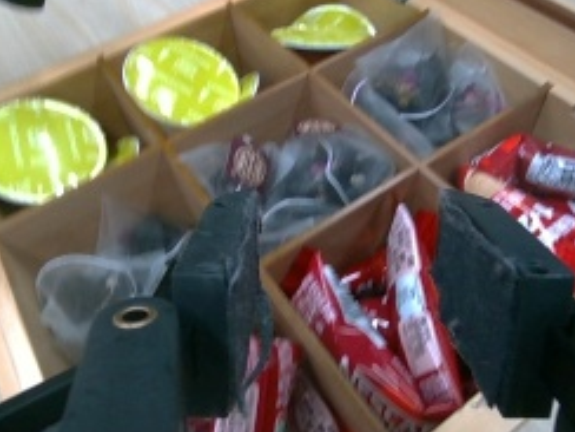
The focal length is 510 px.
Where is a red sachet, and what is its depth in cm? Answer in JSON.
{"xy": [545, 168], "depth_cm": 19.3}
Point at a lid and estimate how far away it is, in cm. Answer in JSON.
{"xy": [34, 140], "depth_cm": 21.5}
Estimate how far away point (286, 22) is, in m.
0.283
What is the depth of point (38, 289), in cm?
17.6
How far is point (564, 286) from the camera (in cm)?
6.6
